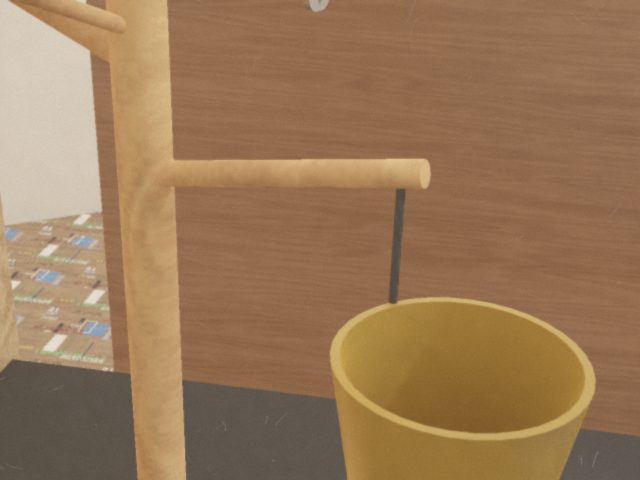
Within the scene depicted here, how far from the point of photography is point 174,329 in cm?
36.9

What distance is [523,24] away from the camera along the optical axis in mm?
706

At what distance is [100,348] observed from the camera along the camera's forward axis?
8.033 feet

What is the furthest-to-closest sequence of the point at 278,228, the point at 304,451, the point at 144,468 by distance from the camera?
the point at 278,228 → the point at 304,451 → the point at 144,468

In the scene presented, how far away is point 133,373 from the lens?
14.81 inches

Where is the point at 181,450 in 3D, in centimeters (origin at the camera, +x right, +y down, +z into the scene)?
(-6.1, 9.3, 39.6)

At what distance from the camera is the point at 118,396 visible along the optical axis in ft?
1.992

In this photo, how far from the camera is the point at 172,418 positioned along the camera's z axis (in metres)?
0.384

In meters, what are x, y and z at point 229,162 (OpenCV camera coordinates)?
(-0.033, -0.028, 0.326)

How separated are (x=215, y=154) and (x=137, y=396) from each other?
1.440ft

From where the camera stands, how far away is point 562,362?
11.69 inches

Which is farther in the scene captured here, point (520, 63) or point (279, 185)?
point (520, 63)

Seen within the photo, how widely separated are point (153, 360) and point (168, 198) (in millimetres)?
71

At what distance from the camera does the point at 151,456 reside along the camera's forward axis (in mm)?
389

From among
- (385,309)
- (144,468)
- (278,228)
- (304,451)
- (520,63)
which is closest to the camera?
(385,309)

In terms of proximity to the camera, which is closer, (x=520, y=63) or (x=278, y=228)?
(x=520, y=63)

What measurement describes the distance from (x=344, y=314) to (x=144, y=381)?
474mm

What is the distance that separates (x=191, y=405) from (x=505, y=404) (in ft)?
1.060

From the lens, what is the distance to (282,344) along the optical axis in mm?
863

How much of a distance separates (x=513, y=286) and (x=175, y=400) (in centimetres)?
47.7

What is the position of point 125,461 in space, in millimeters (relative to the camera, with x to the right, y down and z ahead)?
(-118, 135, 545)
